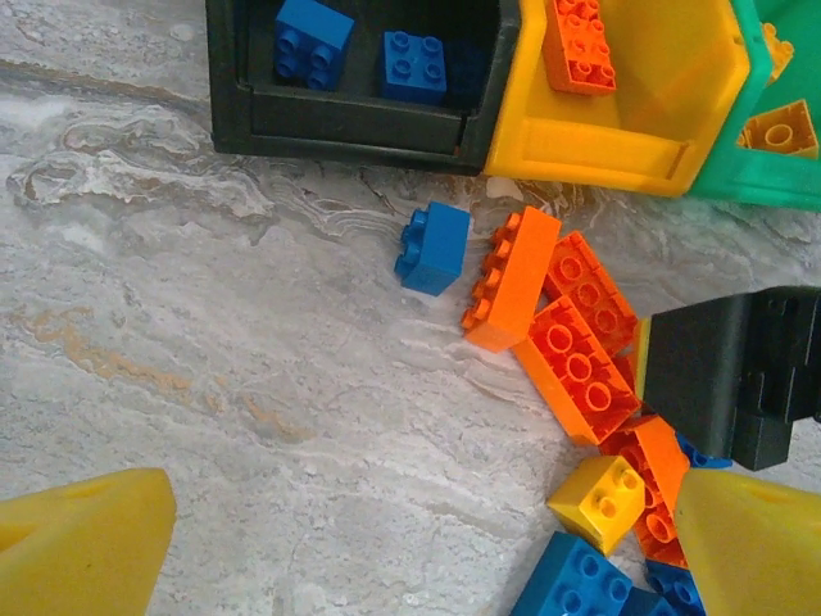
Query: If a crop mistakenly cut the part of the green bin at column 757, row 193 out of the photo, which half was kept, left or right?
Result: left
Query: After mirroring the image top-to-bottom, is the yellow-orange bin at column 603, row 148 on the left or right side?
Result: right
